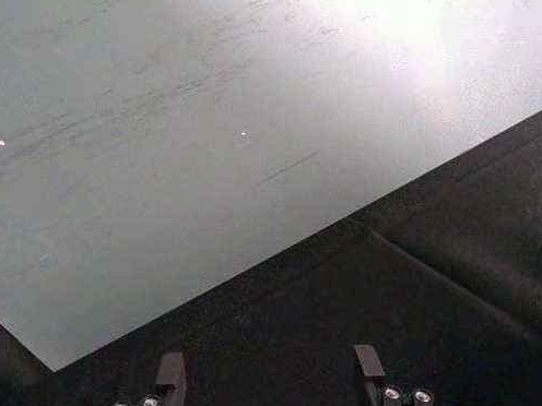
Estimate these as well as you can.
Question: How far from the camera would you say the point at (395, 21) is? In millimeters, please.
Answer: 730

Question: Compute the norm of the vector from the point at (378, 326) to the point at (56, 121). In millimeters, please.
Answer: 510

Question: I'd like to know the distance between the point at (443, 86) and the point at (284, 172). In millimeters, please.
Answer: 347

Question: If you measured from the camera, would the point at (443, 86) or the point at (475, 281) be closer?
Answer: point at (475, 281)

